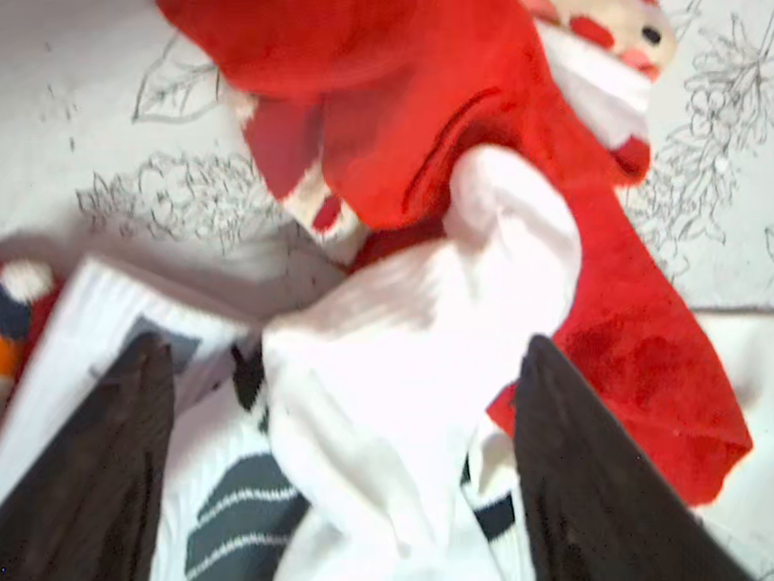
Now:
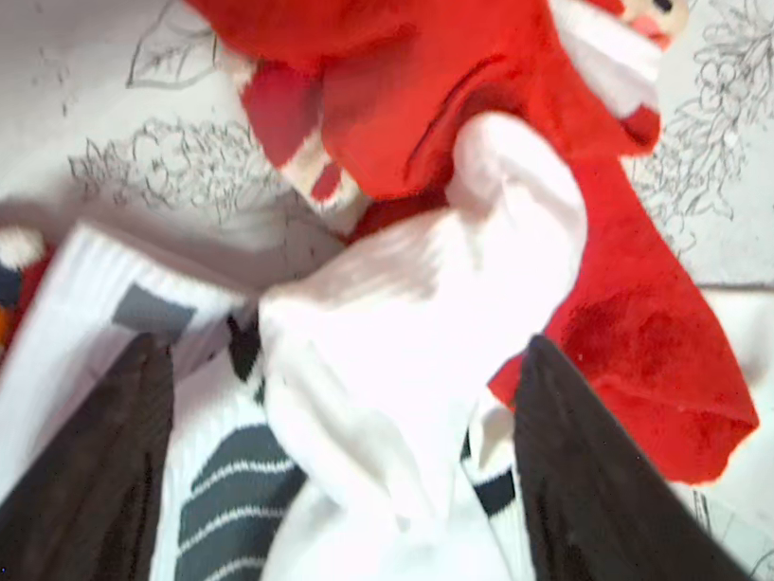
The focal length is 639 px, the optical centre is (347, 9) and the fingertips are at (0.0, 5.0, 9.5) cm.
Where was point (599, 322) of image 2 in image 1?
[594, 347]
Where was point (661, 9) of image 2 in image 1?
[650, 41]
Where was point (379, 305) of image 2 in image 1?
[379, 335]
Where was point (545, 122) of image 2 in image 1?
[538, 153]
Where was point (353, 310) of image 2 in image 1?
[354, 340]
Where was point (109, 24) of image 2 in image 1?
[115, 60]
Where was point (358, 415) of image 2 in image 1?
[360, 442]
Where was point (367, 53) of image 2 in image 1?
[364, 88]
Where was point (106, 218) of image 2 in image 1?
[113, 251]
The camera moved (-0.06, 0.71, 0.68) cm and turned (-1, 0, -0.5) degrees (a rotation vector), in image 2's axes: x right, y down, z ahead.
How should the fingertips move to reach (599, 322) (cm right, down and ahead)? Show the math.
Same point in image 1: (594, 347)
Lens distortion: small, but non-square pixels can throw off triangulation
Depth by eye ≈ 21.2 cm
Right of the camera ≈ 8.4 cm
Down from the camera ≈ 9.8 cm
From the fingertips = (right, down, depth) − fingertips = (8.4, 9.8, 21.2) − (0.0, 5.0, 9.5) = (8.4, 4.8, 11.7) cm
Between the fingers? no
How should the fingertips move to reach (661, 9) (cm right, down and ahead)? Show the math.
Same point in image 1: (650, 41)
Lens distortion: small, but non-square pixels can throw off triangulation
Depth by eye ≈ 20.8 cm
Right of the camera = (x − centre x) × depth / focal length = (661 − 347) × 20.8 / 639 = 10.2 cm
Down from the camera = (y − centre y) × depth / focal length = (9 − 9) × 20.8 / 639 = 0.0 cm
From the fingertips = (right, down, depth) − fingertips = (10.2, 0.0, 20.8) − (0.0, 5.0, 9.5) = (10.2, -5.0, 11.3) cm
Between the fingers? no
